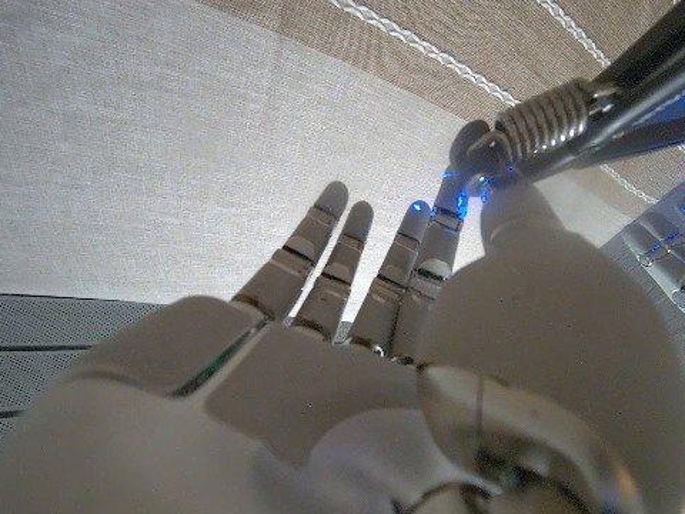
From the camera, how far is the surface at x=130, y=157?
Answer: About 17.6 inches.
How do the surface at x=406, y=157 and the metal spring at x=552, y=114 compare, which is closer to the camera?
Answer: The metal spring at x=552, y=114.
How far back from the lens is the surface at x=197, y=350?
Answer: About 2.6 inches.
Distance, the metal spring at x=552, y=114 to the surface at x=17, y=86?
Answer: About 19.8 inches.
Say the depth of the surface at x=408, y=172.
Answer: About 19.9 inches.
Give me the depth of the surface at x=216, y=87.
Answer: About 15.7 inches.
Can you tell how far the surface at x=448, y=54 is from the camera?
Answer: About 15.6 inches.
